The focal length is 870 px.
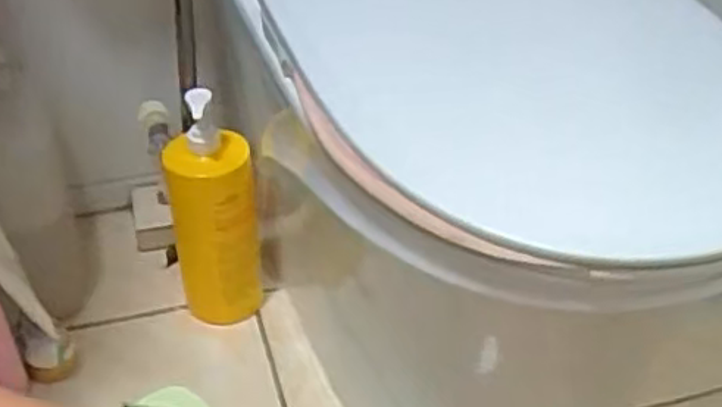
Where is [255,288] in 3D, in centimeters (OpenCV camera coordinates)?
(-12.5, 10.0, 102.8)

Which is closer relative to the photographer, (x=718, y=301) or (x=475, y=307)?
(x=718, y=301)

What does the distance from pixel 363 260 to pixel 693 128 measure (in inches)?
18.21

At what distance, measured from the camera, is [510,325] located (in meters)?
1.147

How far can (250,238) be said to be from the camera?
3.296ft

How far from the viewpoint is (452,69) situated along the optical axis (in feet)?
3.147

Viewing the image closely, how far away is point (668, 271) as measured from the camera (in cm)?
50.7

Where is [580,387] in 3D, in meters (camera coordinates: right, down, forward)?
(0.280, 0.235, 1.112)

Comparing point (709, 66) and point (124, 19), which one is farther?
point (124, 19)

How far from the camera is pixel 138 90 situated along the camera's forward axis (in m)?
1.107

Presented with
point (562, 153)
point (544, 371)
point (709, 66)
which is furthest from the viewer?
point (544, 371)

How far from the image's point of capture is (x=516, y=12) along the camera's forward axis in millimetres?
904

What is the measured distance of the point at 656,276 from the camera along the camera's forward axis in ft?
1.672

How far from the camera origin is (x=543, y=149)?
3.295 ft

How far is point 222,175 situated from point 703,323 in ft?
1.966

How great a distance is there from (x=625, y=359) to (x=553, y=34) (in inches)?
16.43

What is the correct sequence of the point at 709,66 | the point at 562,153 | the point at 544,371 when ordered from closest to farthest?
the point at 709,66
the point at 562,153
the point at 544,371

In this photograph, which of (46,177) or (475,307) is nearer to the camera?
(46,177)

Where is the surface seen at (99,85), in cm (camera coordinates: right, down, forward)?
(-33.2, -14.9, 111.1)

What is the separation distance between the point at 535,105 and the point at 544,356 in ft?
1.138

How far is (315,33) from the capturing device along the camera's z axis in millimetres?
929

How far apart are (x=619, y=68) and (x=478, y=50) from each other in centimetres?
15.1

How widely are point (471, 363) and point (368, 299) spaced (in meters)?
0.165
